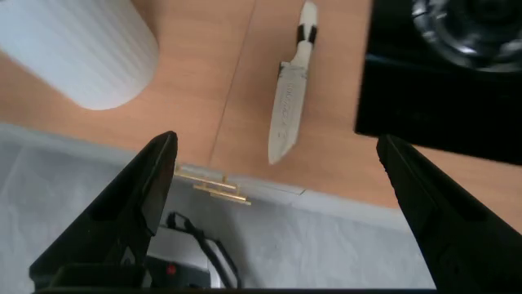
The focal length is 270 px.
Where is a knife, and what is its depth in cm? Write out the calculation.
Position in the image: (290, 90)
Opposite edges: (278, 80), (305, 85)
Size in pixels = sqrt((305 - 278)^2 + (85 - 80)^2) = 27 px
True size ≈ 4.1 cm
Distance from the camera = focal length * true size / size in pixels = 270 * 4.1 / 27 = 41.0 cm
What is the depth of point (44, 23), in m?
0.24
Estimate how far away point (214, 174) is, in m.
0.38
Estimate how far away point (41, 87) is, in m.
0.42
